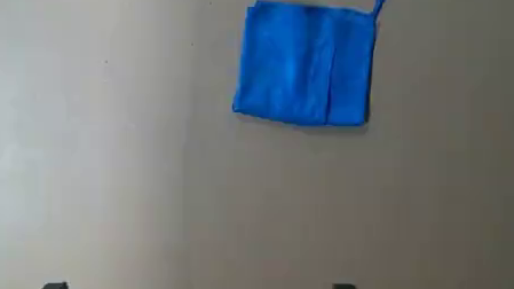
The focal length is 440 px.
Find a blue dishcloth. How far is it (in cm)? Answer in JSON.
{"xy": [307, 55], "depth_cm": 56.9}
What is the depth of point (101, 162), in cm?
60.3
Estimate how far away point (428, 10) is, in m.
0.562
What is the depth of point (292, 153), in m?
0.594
